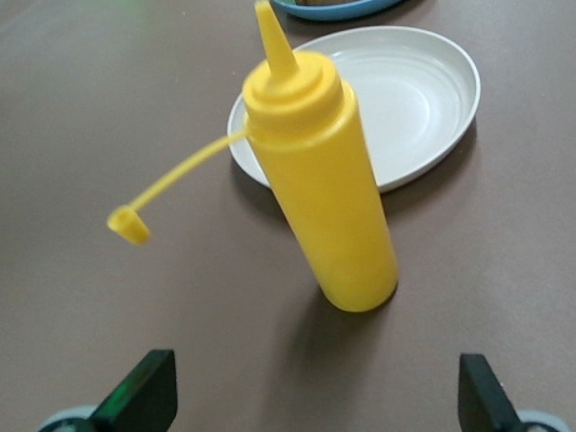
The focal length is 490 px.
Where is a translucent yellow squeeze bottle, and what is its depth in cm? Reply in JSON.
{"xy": [305, 136], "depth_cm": 18.1}
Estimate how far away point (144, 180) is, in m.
0.404
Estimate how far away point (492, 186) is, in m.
0.322
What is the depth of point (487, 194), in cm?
31.8
